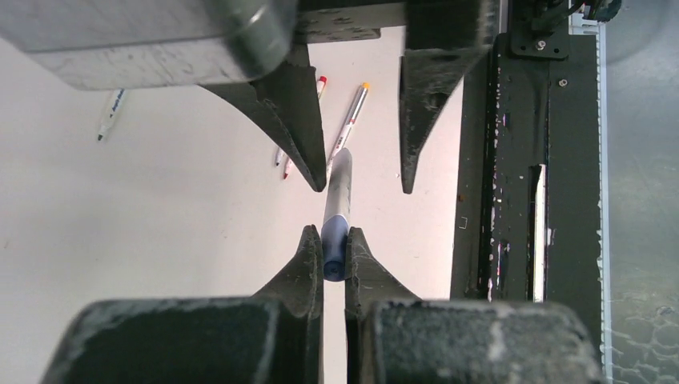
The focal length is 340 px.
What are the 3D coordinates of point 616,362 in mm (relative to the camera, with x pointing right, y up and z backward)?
(285, -176, -353)

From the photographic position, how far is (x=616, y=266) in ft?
1.216

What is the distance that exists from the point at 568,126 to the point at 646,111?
0.095 metres

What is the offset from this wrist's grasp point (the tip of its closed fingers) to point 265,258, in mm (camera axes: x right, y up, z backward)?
(-85, -57, -243)

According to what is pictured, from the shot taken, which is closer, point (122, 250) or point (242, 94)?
point (242, 94)

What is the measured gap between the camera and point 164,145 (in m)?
0.421

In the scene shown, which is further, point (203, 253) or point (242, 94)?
point (203, 253)

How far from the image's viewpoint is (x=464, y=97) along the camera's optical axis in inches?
16.64

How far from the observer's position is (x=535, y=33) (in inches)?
16.37

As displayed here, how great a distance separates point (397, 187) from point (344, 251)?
292mm

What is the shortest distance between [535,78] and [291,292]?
44.7 centimetres

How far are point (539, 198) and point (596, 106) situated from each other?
0.135 m

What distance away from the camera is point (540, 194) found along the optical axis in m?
0.390

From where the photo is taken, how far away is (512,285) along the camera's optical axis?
0.375 m

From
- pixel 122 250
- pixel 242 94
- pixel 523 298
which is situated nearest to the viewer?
pixel 242 94

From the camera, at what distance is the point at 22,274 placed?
1.311ft

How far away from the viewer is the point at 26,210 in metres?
0.414

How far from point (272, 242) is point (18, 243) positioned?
0.306 m

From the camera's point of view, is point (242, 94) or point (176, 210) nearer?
point (242, 94)

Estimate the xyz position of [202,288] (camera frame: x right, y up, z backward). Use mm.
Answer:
(-158, -108, -389)

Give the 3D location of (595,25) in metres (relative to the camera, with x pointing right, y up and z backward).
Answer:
(0.316, 0.210, -0.424)

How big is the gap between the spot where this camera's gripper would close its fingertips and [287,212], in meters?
0.259

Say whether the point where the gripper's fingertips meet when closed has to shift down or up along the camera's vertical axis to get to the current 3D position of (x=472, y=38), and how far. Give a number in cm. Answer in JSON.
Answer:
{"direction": "up", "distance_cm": 5.5}

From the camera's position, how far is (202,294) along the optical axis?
38.7 centimetres

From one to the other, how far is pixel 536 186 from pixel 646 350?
7.83 inches

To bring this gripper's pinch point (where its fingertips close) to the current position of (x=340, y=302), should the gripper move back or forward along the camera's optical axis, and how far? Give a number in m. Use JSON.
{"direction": "back", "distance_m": 0.077}

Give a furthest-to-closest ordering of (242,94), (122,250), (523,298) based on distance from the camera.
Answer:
(122,250) > (523,298) > (242,94)
